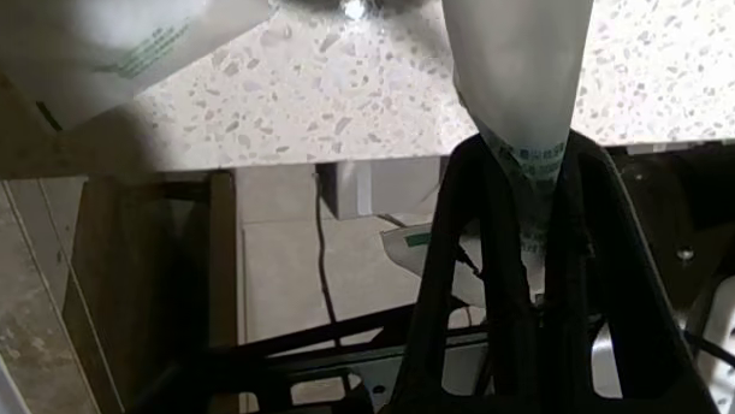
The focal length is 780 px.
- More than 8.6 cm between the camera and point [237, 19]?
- yes
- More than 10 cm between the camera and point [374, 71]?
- yes
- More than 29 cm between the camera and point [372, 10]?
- no
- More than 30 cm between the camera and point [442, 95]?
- no
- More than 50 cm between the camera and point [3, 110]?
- no
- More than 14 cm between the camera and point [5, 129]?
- yes
